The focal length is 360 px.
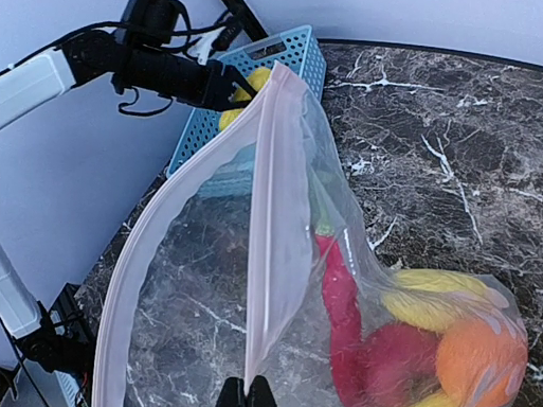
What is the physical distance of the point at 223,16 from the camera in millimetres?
474

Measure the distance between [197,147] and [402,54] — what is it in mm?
379

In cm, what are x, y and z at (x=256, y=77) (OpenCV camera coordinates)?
(-2.3, -20.6, 57.3)

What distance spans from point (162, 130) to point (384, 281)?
0.580 meters

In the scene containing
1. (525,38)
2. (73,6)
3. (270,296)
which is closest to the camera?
(270,296)

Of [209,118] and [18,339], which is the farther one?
[209,118]

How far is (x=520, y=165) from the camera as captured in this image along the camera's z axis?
0.354 meters

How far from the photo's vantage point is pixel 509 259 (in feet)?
1.035

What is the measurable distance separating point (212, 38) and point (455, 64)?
0.360m

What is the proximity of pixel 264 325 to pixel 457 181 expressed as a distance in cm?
37.0

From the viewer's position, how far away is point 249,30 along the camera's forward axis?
786 mm

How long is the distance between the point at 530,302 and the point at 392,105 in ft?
1.075

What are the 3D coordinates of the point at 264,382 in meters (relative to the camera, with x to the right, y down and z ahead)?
(-0.001, 0.046, 0.086)

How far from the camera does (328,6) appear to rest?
610 millimetres

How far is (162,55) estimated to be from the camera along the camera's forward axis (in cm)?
42.2

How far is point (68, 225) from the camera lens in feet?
2.143

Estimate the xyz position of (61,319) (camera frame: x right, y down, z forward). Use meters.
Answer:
(-0.425, 0.238, 0.627)

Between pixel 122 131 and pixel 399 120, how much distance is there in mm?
519

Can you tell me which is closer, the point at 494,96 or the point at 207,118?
the point at 494,96

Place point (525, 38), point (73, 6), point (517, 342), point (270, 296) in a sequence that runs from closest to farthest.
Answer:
point (270, 296) < point (517, 342) < point (525, 38) < point (73, 6)

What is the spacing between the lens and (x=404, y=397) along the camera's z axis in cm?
24.9

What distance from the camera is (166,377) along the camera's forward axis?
45.4 centimetres

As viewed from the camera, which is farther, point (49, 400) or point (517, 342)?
point (49, 400)
